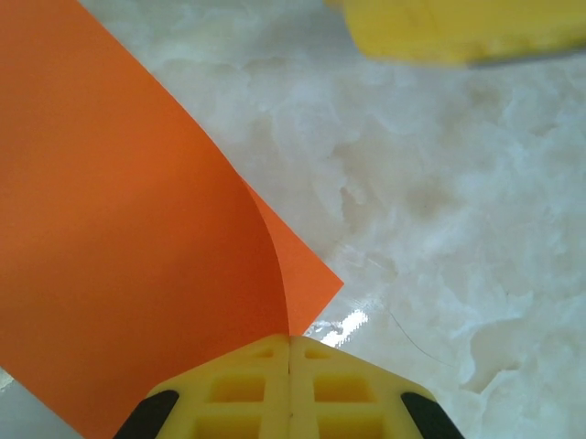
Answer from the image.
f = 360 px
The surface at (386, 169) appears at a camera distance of 16.3 centimeters.
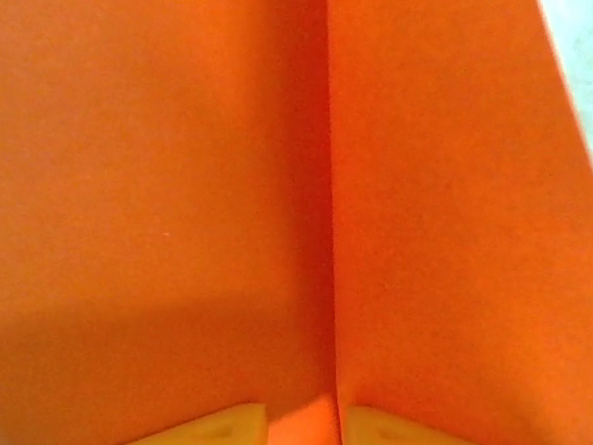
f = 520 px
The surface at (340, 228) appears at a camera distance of 8.8 centimeters.
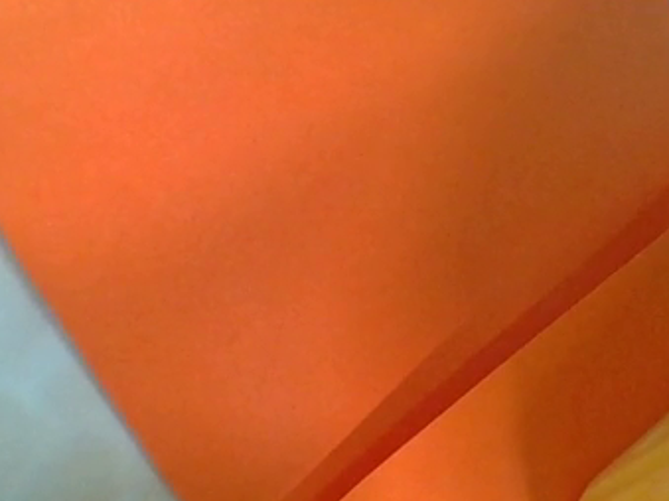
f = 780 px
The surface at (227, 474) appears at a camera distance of 8.9 centimeters.
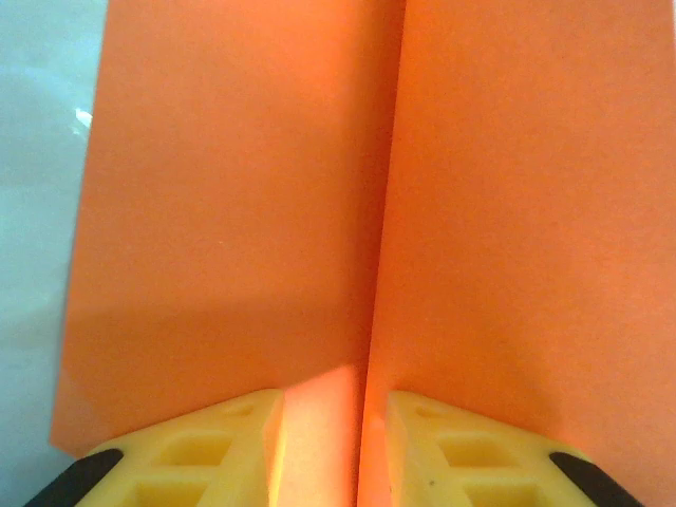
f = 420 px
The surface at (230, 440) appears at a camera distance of 6.8 centimeters.
